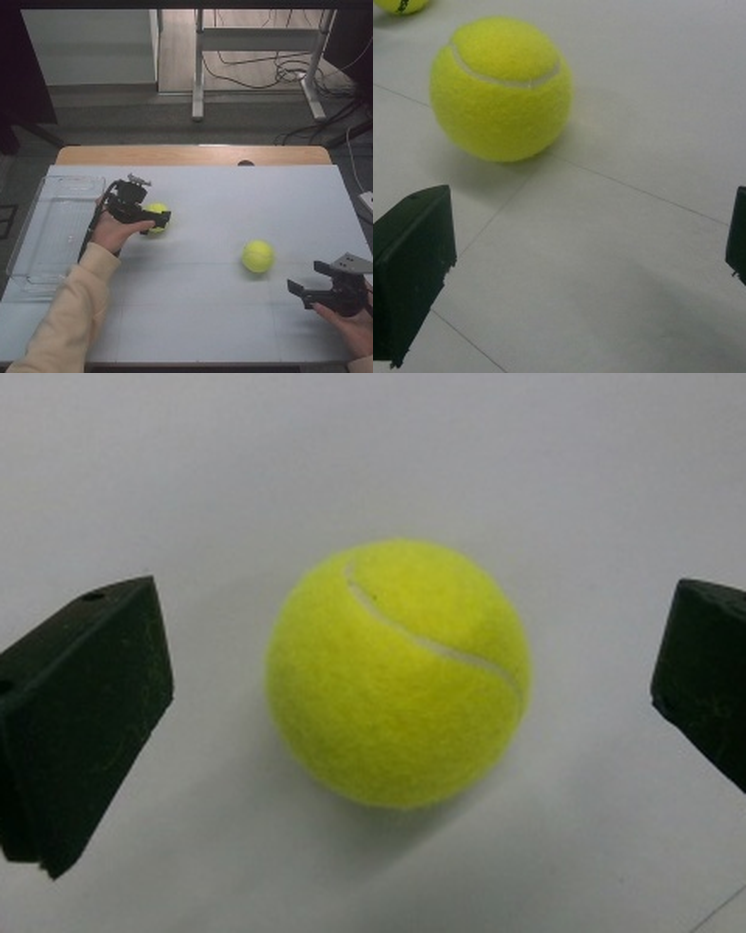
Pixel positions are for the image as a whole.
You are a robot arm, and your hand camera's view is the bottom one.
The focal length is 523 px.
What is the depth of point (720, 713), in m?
0.080
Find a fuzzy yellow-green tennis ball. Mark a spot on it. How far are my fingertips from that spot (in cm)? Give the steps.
Where the fingertips would meet: pixel (401, 622), depth ≈ 10.8 cm
Fuzzy yellow-green tennis ball: pixel (396, 672), depth ≈ 10.3 cm
Forward = object depth − fingertip depth = 10.3 − 10.8 = -0.5 cm
Right of the fingertips ≈ -0.1 cm
Down from the fingertips ≈ 1.0 cm
Distance = √(forward² + right² + down²) = √((-0.5)² + (-0.1)² + 1.0²) = 1.1 cm
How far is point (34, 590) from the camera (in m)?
0.168
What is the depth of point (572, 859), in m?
0.151
